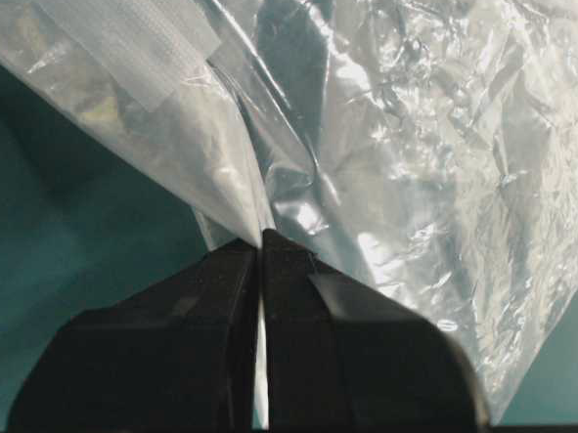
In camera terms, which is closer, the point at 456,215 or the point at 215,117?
the point at 215,117

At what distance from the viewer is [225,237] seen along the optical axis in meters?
0.17

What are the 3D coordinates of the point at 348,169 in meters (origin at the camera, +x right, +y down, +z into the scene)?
(0.018, -0.014, 0.187)

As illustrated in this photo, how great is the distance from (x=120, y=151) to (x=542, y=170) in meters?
0.15

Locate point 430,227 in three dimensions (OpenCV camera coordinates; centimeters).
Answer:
(4.5, 0.3, 19.9)

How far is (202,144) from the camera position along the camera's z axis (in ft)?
0.55

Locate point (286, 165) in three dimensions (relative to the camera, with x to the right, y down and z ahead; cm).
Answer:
(-0.1, -1.5, 17.8)

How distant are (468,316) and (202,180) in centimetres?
10.6

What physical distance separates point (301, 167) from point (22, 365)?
91mm

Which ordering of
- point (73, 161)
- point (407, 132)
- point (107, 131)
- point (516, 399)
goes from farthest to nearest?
point (516, 399)
point (407, 132)
point (107, 131)
point (73, 161)

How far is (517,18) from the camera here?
0.22 meters

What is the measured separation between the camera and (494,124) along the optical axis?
0.22 m

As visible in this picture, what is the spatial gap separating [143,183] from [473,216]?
11.2cm

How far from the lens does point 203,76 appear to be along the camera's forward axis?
16.8 centimetres

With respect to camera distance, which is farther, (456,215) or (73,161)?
(456,215)

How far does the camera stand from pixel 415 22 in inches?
7.71

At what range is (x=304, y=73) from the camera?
18.0 cm

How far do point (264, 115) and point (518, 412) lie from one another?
0.492 ft

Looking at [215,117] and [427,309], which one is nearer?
[215,117]

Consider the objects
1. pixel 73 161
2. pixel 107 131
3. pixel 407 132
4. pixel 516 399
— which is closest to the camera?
pixel 73 161

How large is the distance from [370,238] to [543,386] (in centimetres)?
10.7

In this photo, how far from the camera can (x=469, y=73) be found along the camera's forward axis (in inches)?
8.18

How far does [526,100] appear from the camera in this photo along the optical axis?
8.92 inches
